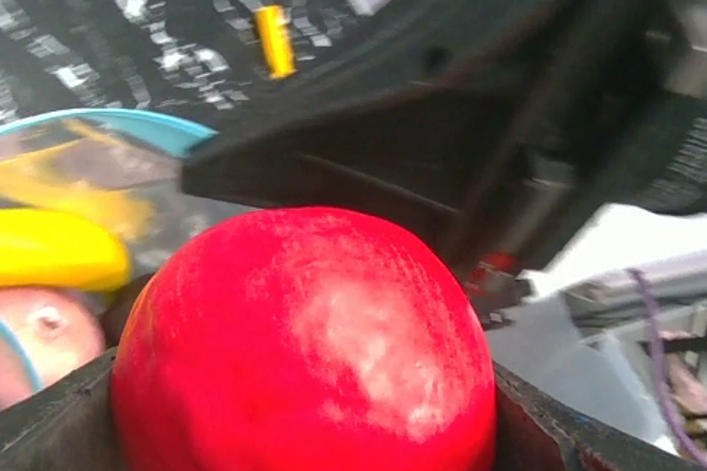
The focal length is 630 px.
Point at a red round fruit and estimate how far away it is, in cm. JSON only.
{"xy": [306, 387], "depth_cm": 9.7}
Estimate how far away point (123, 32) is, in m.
0.48
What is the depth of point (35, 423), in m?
0.10
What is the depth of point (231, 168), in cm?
17.3
